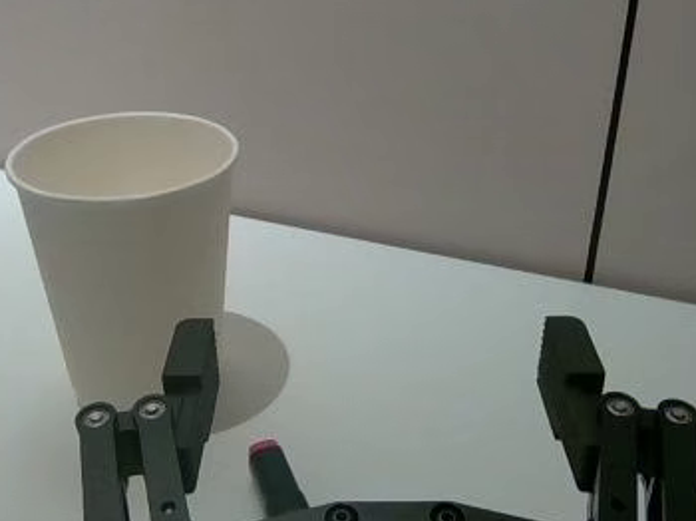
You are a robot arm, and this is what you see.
1. Which of the point at (201, 164) and the pen holder near (130, 245) is at the greater distance from the camera?
point at (201, 164)
2. If I'm looking through this camera, how far away is the point at (323, 52) (millimeters)? Just the number.
439
3. what is distance of the point at (677, 40) to the camera
[millimeters] Just the number.
372
4. Next, the distance between the point at (201, 164) and the pen holder near (130, 245). [millimeters] Just the number.
68
5. Depth estimate for the point at (653, 337), please. [millimeters] Just the number.
408
